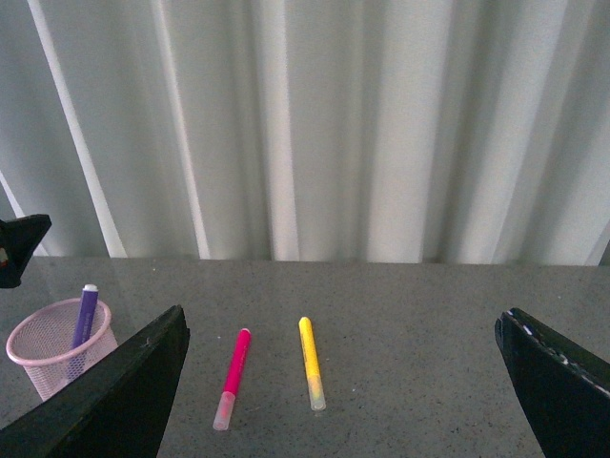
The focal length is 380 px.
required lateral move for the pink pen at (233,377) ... Left.
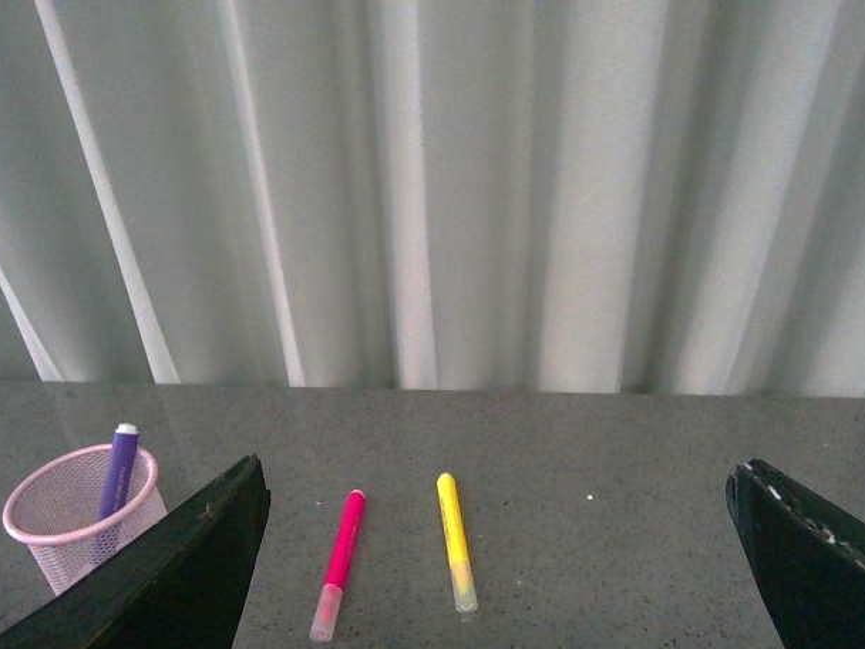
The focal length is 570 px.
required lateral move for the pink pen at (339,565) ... Left.
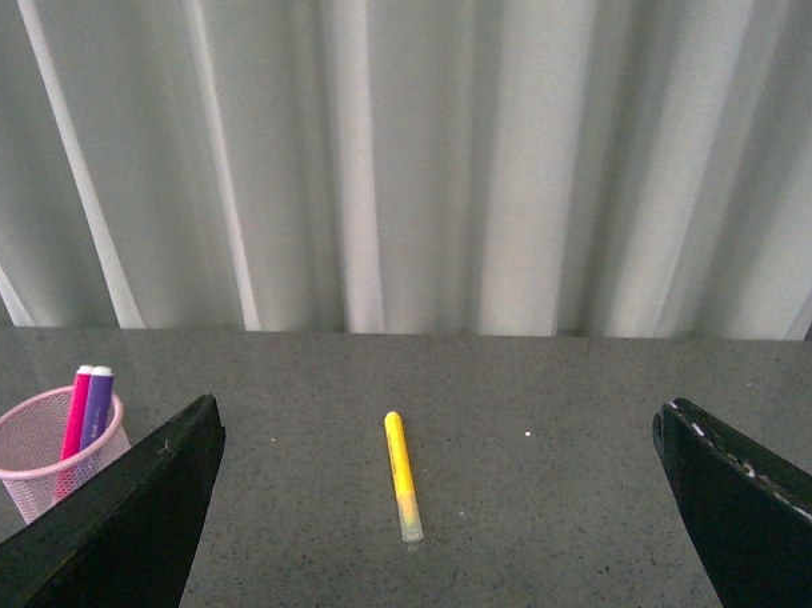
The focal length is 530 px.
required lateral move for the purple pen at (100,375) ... Left.
